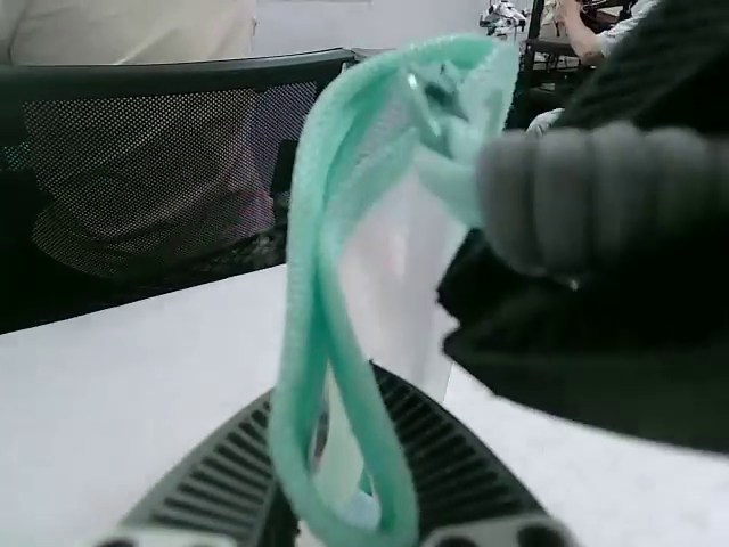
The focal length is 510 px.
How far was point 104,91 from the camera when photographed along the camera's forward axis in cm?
58.4

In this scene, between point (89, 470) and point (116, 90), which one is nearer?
point (89, 470)

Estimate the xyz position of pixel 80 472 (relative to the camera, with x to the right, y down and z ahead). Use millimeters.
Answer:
(-163, 111, 295)

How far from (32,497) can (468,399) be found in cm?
26.7

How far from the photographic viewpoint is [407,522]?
90 mm

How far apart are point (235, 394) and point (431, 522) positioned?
0.275 meters

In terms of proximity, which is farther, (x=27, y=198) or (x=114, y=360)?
(x=27, y=198)

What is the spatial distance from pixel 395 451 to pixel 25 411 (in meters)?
0.337

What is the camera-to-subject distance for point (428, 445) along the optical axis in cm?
10.1

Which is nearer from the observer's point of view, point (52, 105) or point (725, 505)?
point (725, 505)

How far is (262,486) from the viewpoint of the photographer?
92 millimetres

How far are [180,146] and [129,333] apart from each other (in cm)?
34.6

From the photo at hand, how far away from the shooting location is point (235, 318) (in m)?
0.415

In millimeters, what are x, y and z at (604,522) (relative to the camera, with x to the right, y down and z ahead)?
(124, 127, 268)

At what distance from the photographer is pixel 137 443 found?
1.019ft

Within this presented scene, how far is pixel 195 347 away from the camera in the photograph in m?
0.387

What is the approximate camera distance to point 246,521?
84 millimetres
